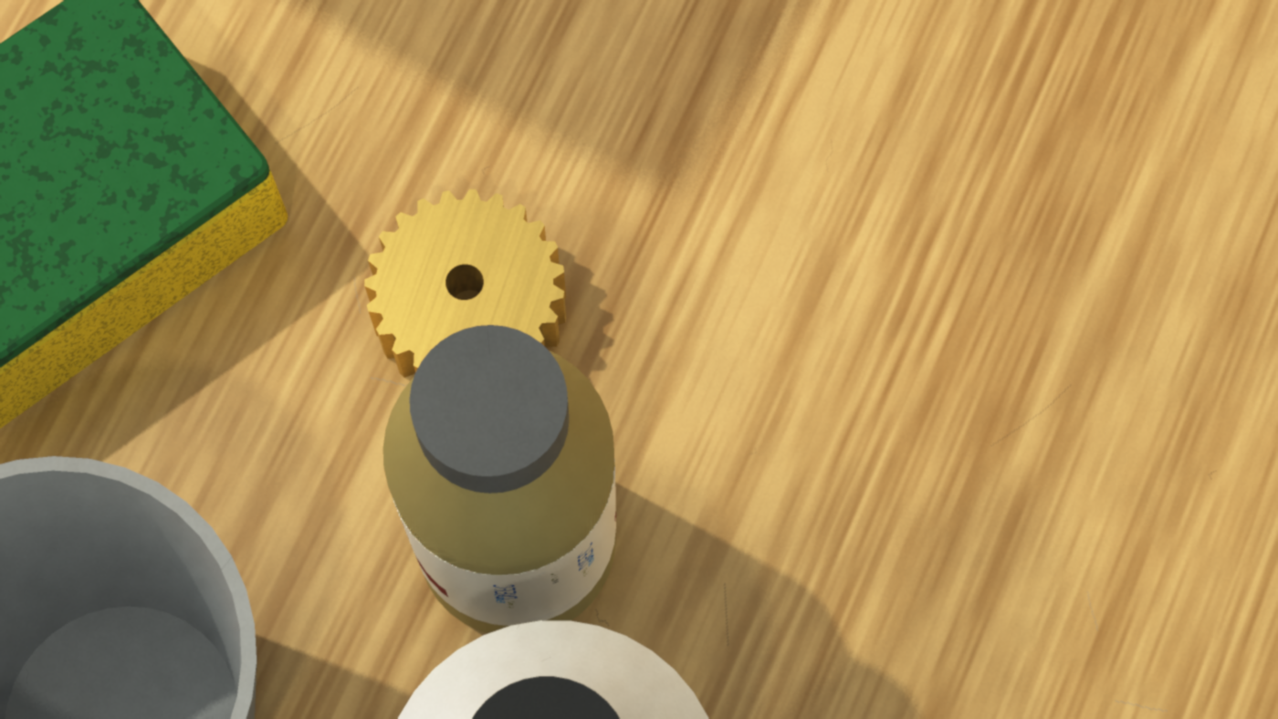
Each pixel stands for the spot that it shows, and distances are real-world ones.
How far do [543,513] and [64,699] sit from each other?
14.6 cm

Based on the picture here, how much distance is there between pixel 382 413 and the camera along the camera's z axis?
21.74 inches

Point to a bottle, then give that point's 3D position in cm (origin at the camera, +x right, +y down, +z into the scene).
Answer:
(504, 479), at (-2.5, 2.3, 43.0)

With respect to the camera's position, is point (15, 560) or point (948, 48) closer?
point (15, 560)

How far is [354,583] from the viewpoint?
1.770 feet

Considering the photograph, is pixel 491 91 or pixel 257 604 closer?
pixel 257 604

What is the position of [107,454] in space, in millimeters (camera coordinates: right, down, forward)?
(-128, 23, 549)

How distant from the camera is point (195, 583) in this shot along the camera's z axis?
1.631 ft

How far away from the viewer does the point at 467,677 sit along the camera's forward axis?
1.408ft

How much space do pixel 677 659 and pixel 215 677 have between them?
10.8 centimetres

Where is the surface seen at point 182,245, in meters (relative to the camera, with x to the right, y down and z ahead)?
(-0.107, -0.027, 0.534)

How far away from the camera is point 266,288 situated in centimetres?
56.2

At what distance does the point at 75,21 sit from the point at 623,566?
0.605 ft

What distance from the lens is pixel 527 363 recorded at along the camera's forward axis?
1.421 ft

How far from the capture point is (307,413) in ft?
1.81

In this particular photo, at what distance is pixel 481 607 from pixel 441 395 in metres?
0.09

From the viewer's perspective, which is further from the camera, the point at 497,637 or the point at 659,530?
the point at 659,530

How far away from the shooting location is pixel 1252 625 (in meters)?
0.54
